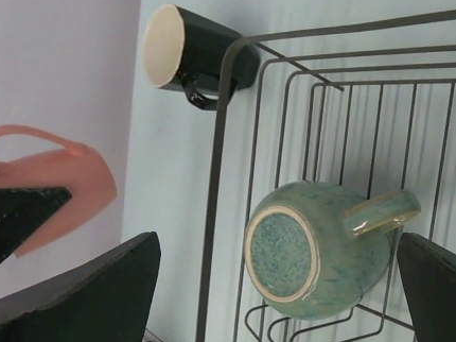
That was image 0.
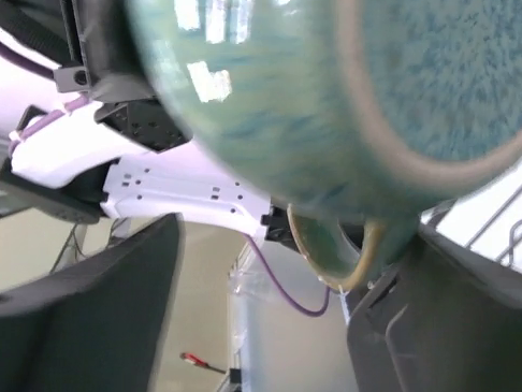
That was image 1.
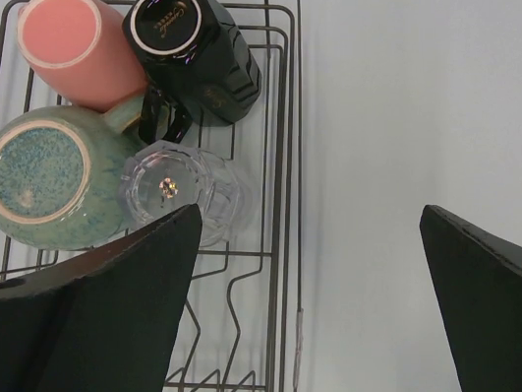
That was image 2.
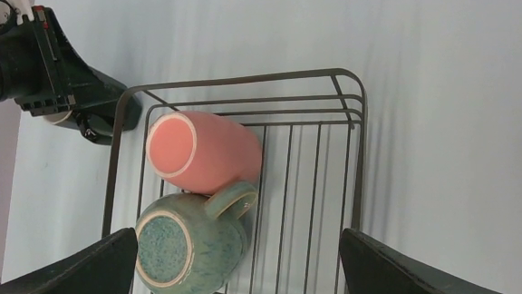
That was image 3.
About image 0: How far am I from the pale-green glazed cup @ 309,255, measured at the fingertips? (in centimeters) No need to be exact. 14 cm.
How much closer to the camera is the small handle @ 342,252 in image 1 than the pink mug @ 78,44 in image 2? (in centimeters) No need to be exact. 10 cm.
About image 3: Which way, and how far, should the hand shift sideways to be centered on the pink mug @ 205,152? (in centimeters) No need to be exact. 3 cm left.
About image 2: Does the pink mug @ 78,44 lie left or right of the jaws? Left.
